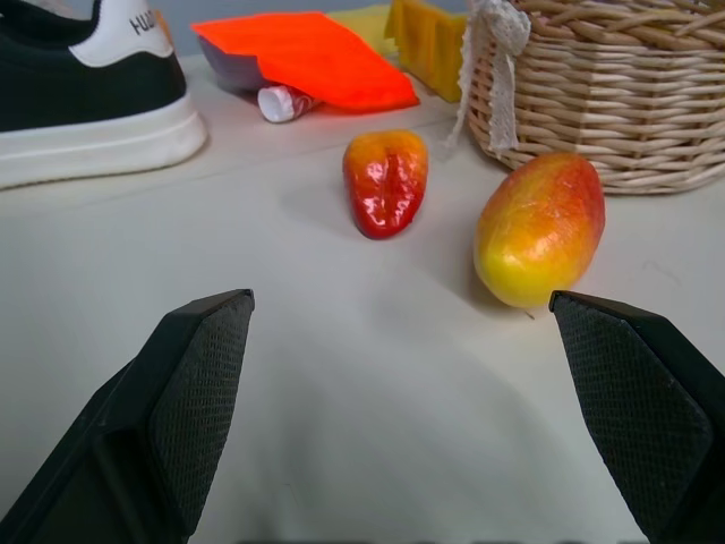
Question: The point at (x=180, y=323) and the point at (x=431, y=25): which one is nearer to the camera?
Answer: the point at (x=180, y=323)

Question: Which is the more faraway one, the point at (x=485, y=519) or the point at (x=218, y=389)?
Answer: the point at (x=485, y=519)

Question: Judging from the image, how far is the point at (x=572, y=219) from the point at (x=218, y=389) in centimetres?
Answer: 16.7 cm

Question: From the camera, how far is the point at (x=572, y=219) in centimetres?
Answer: 19.2 cm

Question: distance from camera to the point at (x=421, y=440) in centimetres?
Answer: 15.9 cm

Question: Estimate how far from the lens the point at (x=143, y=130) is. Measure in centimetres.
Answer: 33.4 cm

